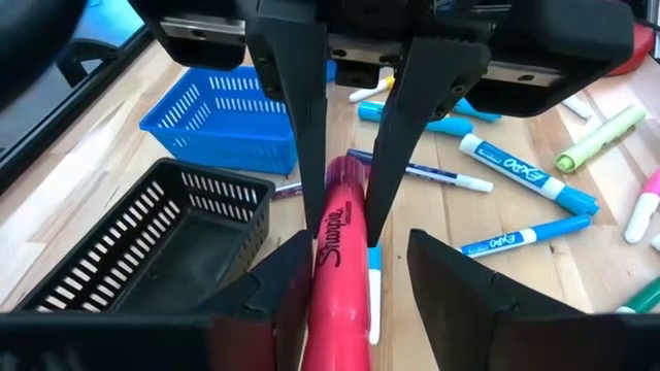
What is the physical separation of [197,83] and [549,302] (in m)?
0.39

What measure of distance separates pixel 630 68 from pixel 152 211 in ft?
1.76

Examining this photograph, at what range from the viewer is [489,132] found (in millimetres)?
346

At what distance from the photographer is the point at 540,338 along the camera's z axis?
0.05 m

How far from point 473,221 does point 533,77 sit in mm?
159

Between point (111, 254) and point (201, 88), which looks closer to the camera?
point (111, 254)

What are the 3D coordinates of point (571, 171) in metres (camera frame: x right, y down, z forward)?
(0.215, -0.016, 0.297)

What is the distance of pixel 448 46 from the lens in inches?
4.44

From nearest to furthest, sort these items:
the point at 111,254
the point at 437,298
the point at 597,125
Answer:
the point at 437,298 → the point at 111,254 → the point at 597,125

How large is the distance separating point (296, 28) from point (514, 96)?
0.12 meters

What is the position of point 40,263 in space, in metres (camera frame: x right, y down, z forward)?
(-0.252, 0.064, 0.286)

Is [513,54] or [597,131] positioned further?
[597,131]

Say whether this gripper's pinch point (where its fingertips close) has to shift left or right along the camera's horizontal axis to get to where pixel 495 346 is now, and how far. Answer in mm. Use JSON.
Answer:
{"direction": "right", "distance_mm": 20}

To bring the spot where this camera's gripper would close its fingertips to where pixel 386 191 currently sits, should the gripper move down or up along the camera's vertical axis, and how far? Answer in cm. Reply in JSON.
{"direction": "up", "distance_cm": 1.8}

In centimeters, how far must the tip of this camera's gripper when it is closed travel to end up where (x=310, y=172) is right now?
3.3

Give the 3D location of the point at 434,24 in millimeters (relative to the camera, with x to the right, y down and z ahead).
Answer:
(38, -62, 125)

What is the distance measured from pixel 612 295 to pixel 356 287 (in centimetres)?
23.7

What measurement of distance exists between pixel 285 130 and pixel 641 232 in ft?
1.07

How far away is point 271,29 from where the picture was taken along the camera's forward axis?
0.11 m

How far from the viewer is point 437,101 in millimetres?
121

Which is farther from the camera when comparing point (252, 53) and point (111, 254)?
point (111, 254)

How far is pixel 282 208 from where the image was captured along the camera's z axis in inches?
11.91

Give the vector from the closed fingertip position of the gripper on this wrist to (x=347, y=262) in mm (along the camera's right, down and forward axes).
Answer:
(-6, 2, -15)

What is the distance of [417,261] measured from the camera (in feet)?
0.32

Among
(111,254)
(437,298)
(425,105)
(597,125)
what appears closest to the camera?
(437,298)

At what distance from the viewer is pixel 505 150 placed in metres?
0.33

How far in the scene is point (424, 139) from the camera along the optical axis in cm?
34.8
